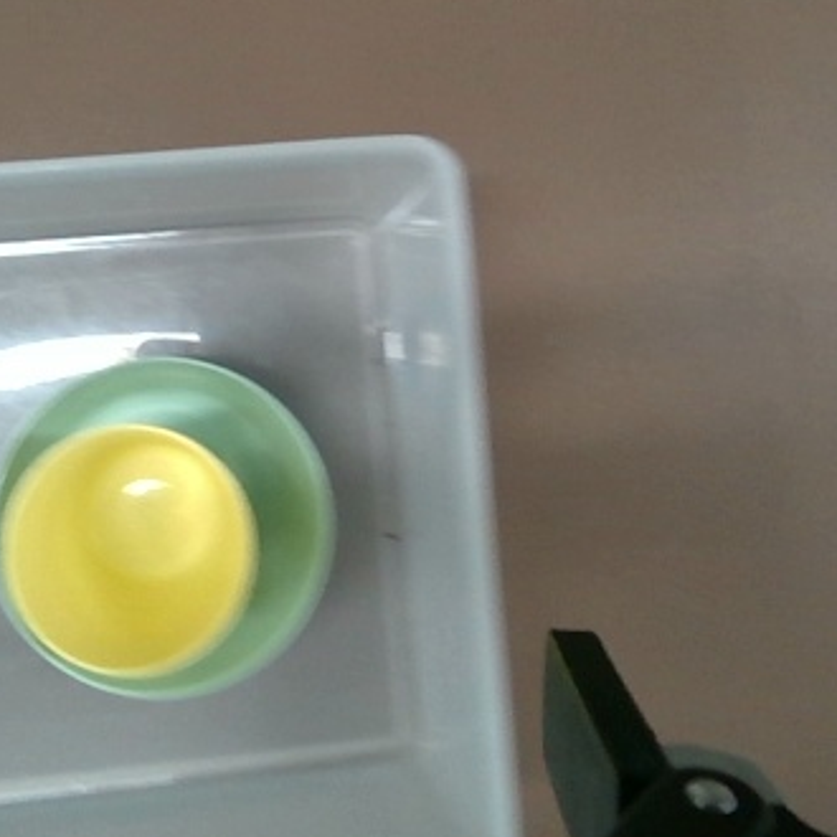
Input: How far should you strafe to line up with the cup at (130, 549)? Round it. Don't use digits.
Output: Left: six centimetres
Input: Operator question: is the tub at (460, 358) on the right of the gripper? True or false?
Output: True
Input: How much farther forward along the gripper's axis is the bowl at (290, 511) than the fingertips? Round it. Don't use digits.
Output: Eighteen centimetres
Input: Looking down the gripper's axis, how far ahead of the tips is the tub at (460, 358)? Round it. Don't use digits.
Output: Fifteen centimetres
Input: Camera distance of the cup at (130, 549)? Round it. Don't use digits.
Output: Thirty-four centimetres
